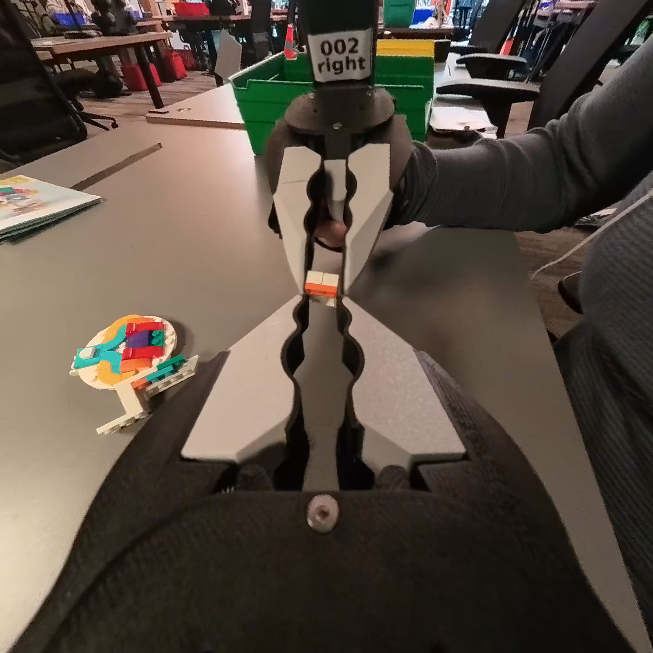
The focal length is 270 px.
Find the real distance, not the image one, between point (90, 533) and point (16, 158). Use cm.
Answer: 223.3 centimetres
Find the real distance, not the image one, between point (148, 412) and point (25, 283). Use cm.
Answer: 22.0 centimetres
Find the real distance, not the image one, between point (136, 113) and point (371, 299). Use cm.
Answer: 459.1 centimetres
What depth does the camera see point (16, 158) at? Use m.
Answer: 1.398 metres
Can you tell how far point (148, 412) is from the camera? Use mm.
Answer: 176 millimetres
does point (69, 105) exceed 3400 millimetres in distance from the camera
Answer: nope
